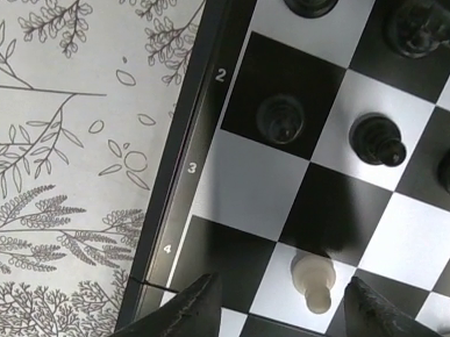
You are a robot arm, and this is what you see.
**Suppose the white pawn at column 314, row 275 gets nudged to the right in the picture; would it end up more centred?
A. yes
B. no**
B.

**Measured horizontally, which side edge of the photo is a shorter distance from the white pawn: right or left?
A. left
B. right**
B.

